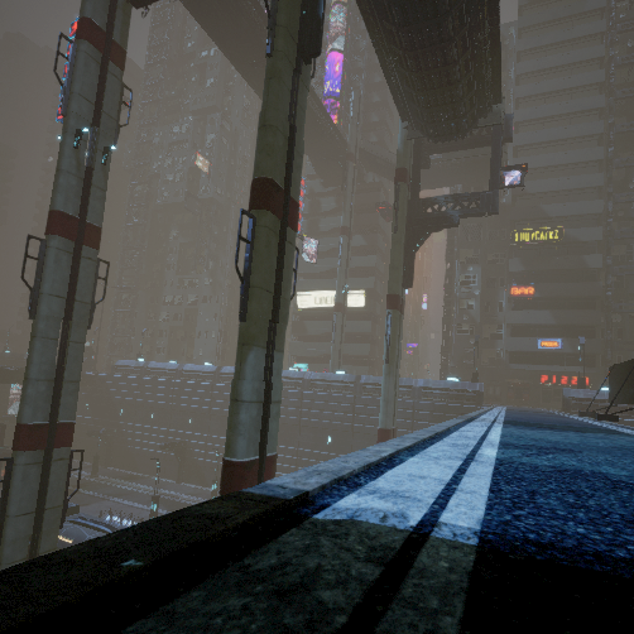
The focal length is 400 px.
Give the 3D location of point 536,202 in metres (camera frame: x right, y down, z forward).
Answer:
(24.93, -12.84, 45.75)

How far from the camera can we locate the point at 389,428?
25.8 m

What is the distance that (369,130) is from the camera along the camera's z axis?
60.6m

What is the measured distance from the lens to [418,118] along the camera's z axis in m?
23.9

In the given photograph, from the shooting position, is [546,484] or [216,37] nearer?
[546,484]

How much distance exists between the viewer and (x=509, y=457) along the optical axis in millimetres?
3797

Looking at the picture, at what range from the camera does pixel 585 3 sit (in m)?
47.4

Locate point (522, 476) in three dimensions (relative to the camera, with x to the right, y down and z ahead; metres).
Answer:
(1.54, 1.20, 2.87)

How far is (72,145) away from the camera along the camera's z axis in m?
18.9

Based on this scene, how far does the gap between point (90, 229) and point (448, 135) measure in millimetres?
19931

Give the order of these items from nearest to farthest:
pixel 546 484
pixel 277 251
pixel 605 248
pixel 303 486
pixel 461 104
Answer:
pixel 303 486, pixel 546 484, pixel 277 251, pixel 461 104, pixel 605 248

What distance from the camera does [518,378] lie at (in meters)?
45.2

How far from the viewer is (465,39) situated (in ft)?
61.5

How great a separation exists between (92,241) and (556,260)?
143 ft

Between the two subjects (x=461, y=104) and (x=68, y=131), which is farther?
(x=461, y=104)

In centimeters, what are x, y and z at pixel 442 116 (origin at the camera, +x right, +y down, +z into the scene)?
(699, -1097, 2290)

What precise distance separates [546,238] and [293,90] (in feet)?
127

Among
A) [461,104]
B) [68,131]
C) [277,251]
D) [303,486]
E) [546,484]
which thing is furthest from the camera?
[461,104]

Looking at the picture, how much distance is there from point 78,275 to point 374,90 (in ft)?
184

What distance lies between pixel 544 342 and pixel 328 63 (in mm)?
50187

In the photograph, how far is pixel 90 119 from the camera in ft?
64.3

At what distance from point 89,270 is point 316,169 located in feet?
137

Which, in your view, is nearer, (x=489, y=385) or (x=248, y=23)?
(x=248, y=23)
